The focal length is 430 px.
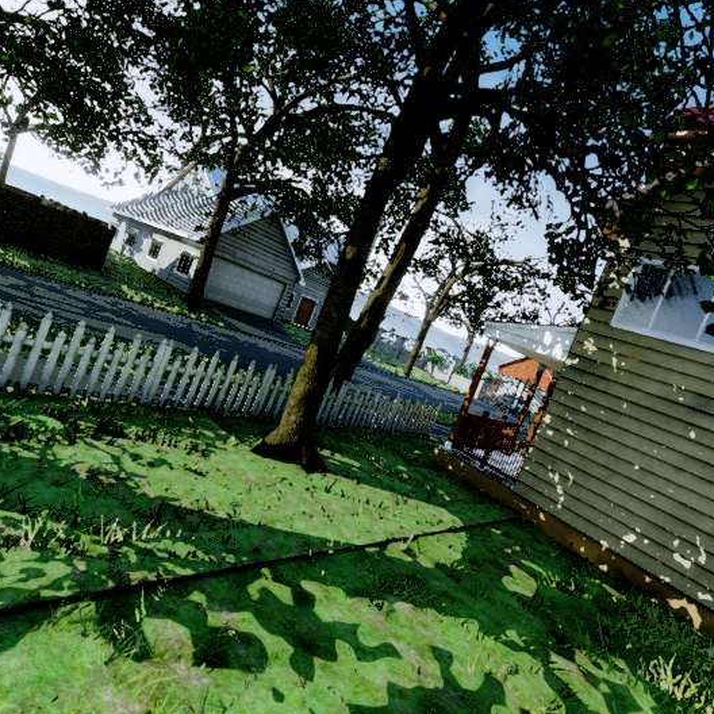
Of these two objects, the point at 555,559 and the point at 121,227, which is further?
the point at 121,227

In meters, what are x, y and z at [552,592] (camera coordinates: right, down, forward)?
(2.64, 3.16, 5.79)

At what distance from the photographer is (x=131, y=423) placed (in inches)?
243

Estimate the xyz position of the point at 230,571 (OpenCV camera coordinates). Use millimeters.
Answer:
(-1089, 1859, 3919)

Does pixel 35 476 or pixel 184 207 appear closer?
pixel 35 476

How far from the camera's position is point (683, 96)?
7711 mm

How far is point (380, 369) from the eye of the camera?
28.7 meters

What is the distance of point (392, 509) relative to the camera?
6.46 metres

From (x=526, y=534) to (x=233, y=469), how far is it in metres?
5.24

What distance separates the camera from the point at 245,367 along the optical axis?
12.9 metres

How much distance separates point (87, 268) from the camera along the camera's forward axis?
1999 cm

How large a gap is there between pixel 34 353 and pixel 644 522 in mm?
9458

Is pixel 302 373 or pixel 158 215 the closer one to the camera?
pixel 302 373

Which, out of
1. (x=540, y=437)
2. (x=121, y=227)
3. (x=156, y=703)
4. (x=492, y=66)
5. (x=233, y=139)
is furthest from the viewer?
(x=121, y=227)

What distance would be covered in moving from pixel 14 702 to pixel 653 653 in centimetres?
596

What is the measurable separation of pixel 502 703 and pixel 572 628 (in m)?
2.11

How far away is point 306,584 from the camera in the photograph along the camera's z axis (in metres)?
4.11

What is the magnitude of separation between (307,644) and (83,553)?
6.02ft

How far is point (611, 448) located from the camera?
24.8 ft

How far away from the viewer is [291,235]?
34688mm

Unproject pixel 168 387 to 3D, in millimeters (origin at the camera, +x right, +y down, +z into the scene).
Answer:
(-3007, 475, 7167)

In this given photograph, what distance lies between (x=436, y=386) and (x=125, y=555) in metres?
30.3

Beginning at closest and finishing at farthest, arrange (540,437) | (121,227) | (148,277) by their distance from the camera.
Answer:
(540,437)
(148,277)
(121,227)
